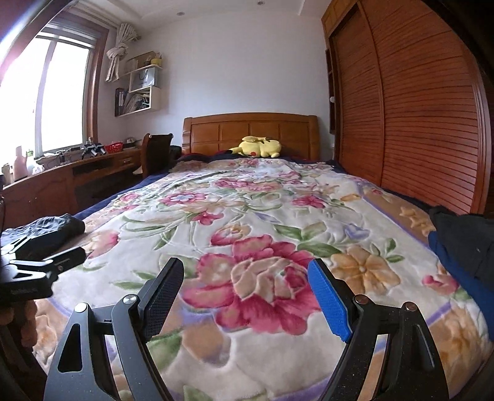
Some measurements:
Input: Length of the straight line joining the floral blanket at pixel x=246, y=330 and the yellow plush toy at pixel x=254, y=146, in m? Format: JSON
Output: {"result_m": 1.604}
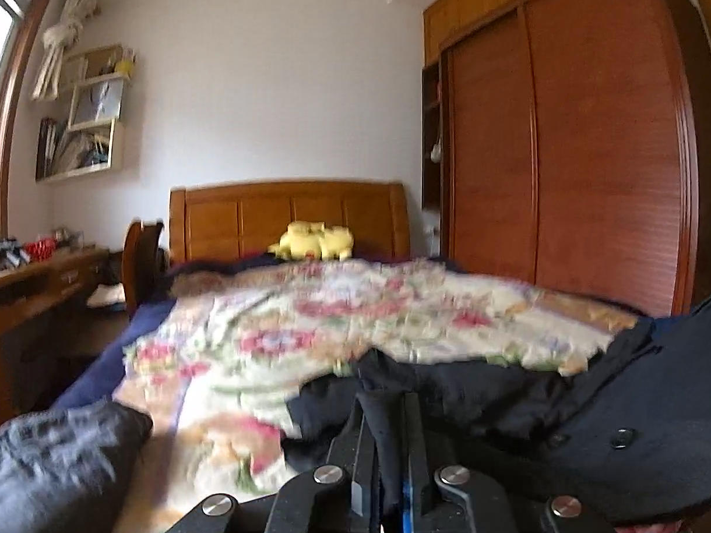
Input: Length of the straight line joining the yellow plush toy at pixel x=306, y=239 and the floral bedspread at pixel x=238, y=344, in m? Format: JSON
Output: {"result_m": 1.069}
